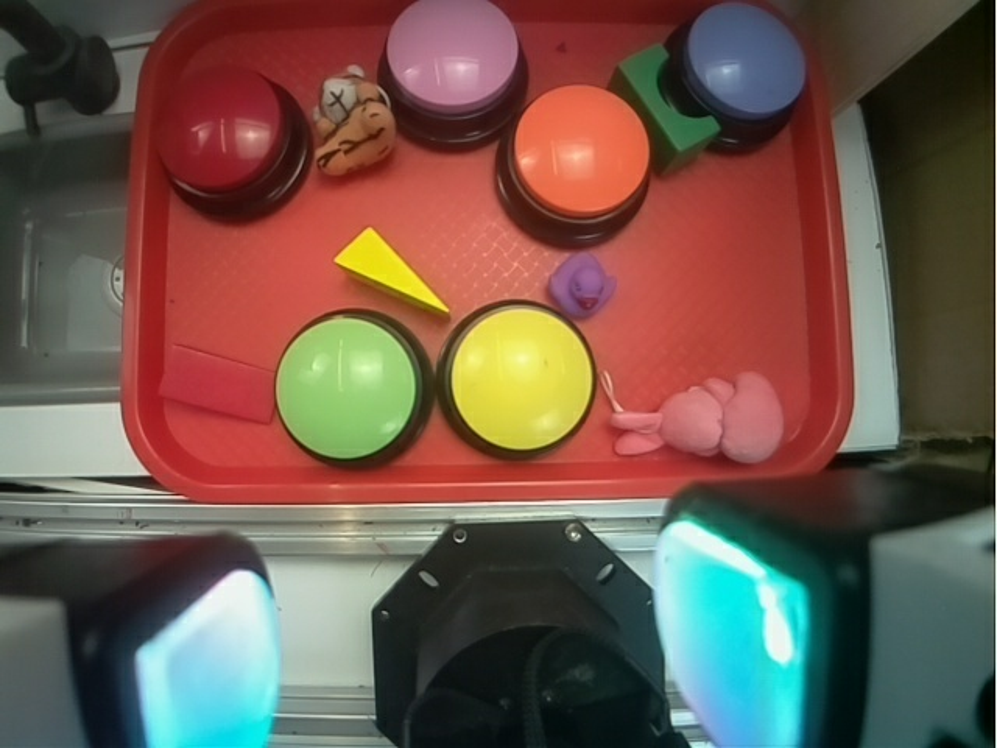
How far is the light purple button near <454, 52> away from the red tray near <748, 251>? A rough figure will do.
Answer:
About 8 inches.
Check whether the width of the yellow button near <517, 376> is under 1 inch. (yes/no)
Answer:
No.
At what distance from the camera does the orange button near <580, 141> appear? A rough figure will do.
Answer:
About 10 inches.
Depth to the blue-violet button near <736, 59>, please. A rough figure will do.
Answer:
About 10 inches.
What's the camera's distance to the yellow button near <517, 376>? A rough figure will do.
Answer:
About 10 inches.
